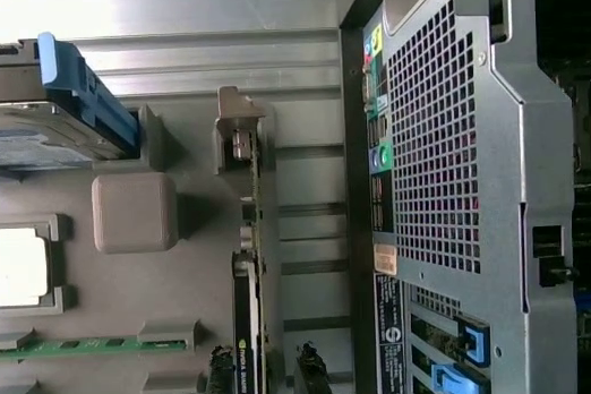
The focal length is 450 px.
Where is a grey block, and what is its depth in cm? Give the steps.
Location: (134, 205)
Opposite edges: (93, 215), (175, 210)
Size in pixels = √((175 − 93)² + (215 − 210)²) = 82 px
Actual size ≈ 3.0 cm
Depth = focal length × actual size ÷ size in pixels = 450 × 3.0 ÷ 82 = 16.5 cm
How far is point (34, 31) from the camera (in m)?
0.300
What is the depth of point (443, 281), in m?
0.199
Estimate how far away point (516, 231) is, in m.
0.145
